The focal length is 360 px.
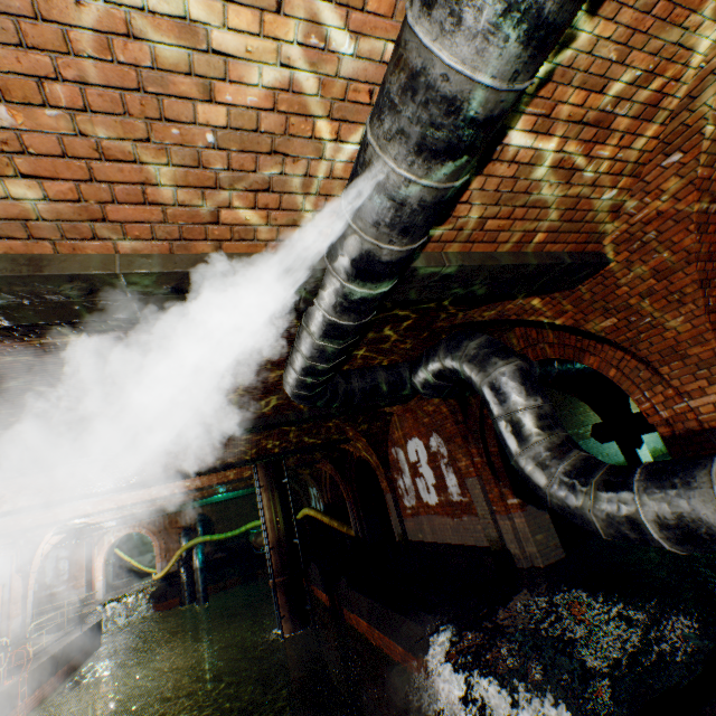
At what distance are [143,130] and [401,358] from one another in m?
5.53

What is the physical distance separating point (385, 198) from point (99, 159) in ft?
4.95

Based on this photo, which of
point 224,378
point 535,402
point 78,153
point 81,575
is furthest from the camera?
point 81,575

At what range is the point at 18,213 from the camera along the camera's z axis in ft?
6.35

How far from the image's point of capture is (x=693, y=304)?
12.9 ft

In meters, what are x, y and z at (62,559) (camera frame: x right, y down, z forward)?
(-19.76, 13.48, 23.91)

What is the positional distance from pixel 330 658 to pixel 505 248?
17919 mm

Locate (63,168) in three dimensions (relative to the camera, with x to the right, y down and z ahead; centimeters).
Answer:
(-151, -97, 184)

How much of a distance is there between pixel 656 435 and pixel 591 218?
63.9ft

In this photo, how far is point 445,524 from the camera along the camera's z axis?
32.2 feet

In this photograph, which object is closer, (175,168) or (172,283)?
(175,168)

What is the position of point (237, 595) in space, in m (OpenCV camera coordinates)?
(-8.14, 16.08, 24.22)

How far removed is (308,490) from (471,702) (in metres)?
21.0

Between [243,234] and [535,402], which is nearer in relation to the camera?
[243,234]

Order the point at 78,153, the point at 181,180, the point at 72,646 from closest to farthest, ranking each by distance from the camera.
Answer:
the point at 78,153 → the point at 181,180 → the point at 72,646

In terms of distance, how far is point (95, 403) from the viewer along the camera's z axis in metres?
5.09

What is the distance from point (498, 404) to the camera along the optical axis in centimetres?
376

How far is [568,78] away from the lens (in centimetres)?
229

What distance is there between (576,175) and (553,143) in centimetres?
51

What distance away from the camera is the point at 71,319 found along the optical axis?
2549 millimetres

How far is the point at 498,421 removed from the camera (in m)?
3.78

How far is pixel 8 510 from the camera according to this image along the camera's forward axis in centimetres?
913

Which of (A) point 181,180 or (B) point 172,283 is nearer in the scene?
(A) point 181,180
